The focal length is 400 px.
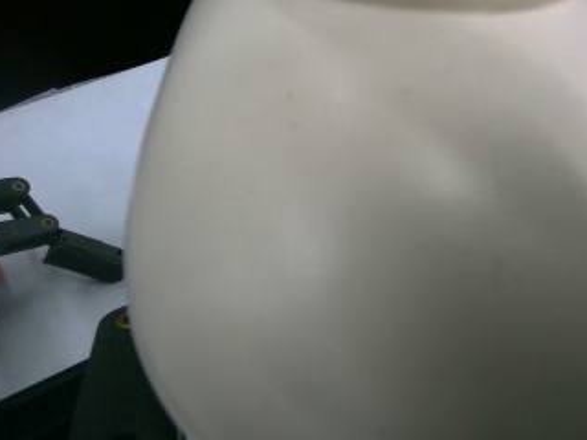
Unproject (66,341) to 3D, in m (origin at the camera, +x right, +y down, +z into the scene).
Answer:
(-0.119, 0.064, 0.217)

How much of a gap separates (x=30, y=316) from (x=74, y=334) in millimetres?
29

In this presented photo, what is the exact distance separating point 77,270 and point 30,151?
13.2 centimetres

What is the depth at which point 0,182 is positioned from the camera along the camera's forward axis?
201 millimetres

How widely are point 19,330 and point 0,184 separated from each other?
0.079m

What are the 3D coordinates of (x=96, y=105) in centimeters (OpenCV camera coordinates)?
(-15.6, -9.1, 32.5)

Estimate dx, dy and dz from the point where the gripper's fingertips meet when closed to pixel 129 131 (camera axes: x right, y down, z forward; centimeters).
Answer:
(-13.9, -7.4, 19.6)

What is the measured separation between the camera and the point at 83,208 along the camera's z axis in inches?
10.53

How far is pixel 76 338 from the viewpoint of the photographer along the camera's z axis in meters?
0.218

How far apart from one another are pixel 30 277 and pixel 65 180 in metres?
0.074

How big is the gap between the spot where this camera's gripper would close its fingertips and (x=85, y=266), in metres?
0.165

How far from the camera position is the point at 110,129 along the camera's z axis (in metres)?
0.309

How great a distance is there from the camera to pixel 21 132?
0.307 m

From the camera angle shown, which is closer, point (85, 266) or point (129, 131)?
point (85, 266)

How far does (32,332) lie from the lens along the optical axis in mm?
220

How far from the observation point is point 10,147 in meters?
0.298

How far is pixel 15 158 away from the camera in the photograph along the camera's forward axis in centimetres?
29.2

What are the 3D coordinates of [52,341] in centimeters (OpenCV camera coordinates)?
(-12.6, 6.4, 21.7)

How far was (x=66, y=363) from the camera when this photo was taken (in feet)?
0.690

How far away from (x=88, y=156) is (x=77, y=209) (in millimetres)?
48

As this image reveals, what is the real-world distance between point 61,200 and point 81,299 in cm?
7.8
